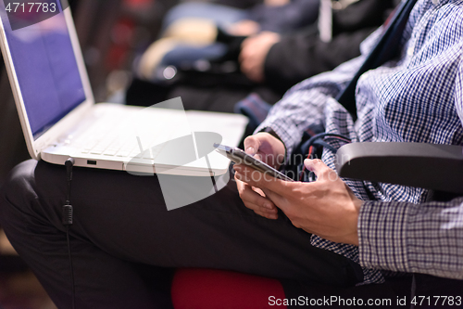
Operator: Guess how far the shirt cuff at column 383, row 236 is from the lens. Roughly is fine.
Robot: 22 in or so.
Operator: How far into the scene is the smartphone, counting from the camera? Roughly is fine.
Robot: About 22 in from the camera.
